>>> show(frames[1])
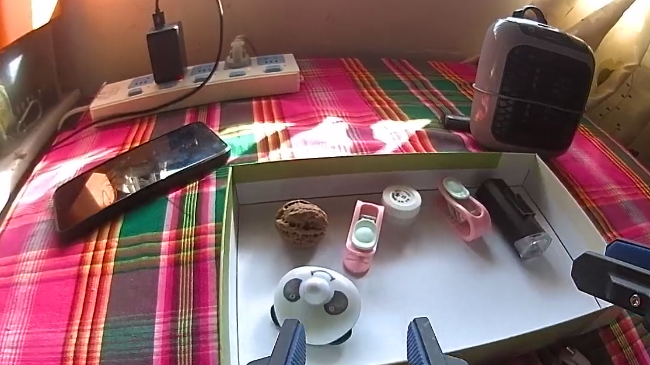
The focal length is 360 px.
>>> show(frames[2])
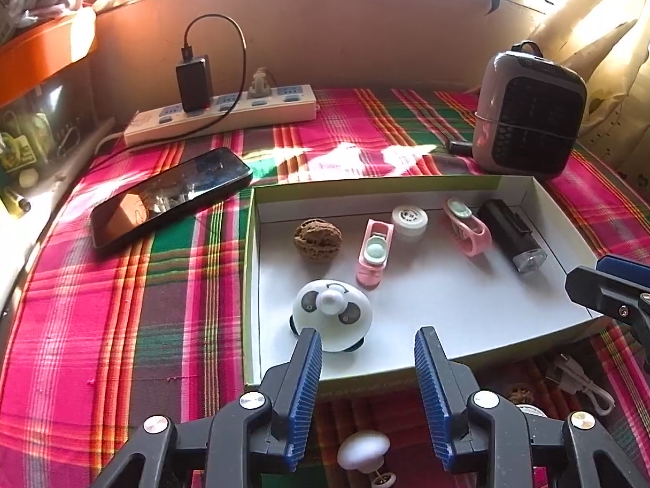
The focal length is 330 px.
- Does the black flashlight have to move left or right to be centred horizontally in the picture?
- Left.
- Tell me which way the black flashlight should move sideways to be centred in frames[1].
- Left.
